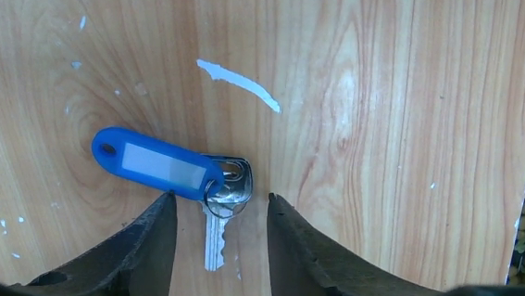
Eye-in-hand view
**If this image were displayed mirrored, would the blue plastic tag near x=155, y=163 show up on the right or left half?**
right

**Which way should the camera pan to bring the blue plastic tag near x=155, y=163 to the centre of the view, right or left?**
left

